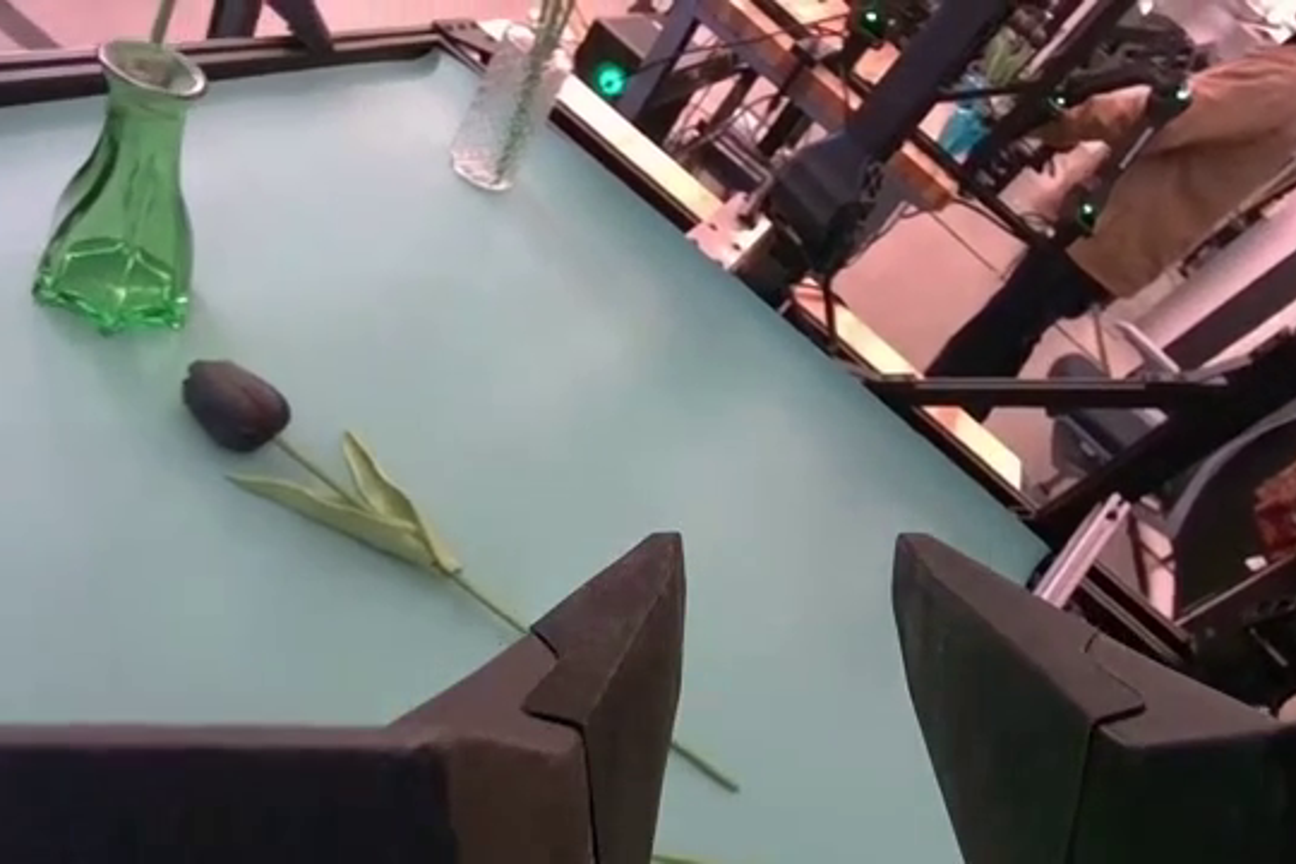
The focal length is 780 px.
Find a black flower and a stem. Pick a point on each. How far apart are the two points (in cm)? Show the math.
Black flower: at (238, 409), depth ~ 35.0 cm
Stem: at (286, 447), depth ~ 38.1 cm
Difference across the image ~ 1.8 cm
Depth difference = 38.1 - 35.0 = 3.1 cm
Distance = sqrt(difference across the image**2 + depth difference**2) = sqrt(1.8**2 + 3.1**2) = 3.6 cm
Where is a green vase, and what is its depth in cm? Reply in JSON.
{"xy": [116, 262], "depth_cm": 35.3}
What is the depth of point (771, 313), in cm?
74.6
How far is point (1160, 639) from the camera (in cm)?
78.8
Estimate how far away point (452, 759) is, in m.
0.04
